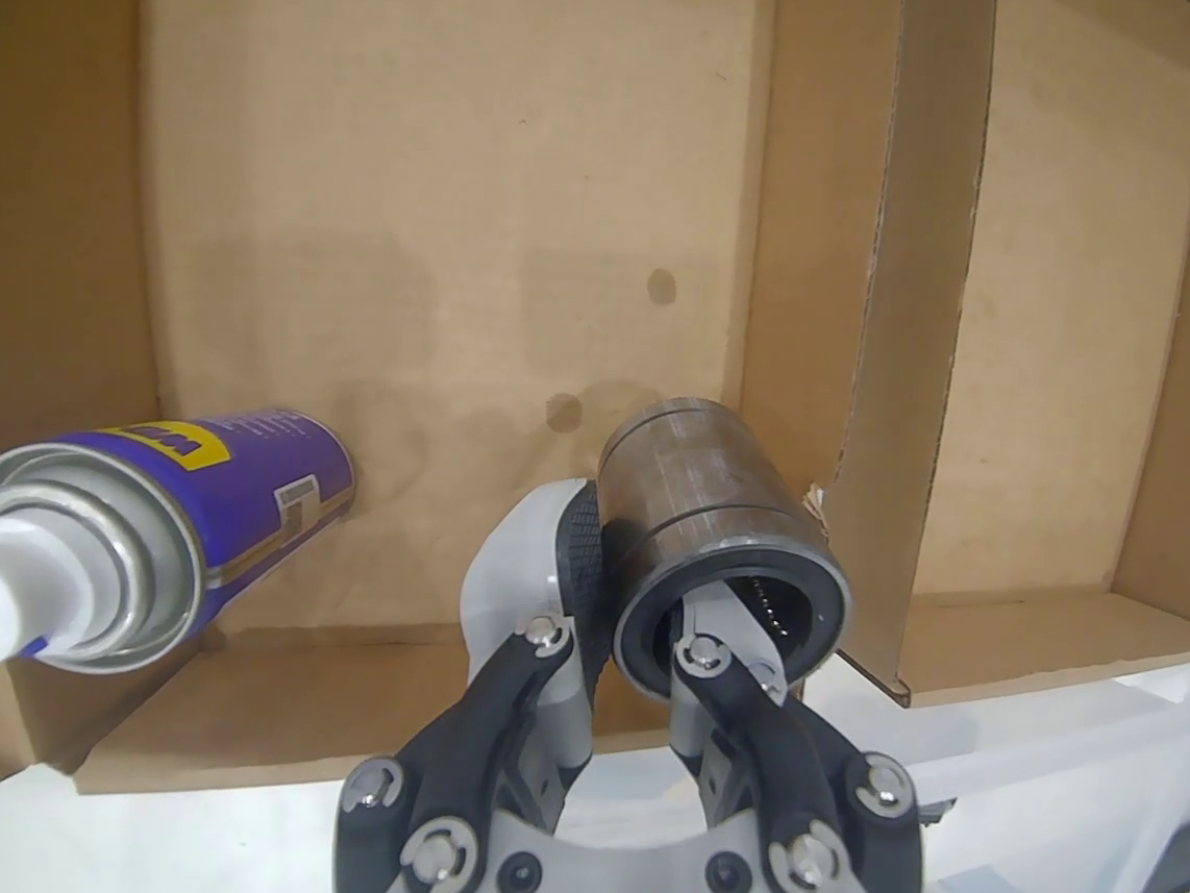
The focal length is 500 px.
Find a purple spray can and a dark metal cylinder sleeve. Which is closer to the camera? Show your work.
Purple spray can: at (205, 514), depth ≈ 9.1 cm
Dark metal cylinder sleeve: at (697, 492), depth ≈ 11.7 cm
Comparison: 9.1 < 11.7
Answer: purple spray can
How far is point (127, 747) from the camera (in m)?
0.128
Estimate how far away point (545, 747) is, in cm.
9.2
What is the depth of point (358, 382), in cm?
16.7
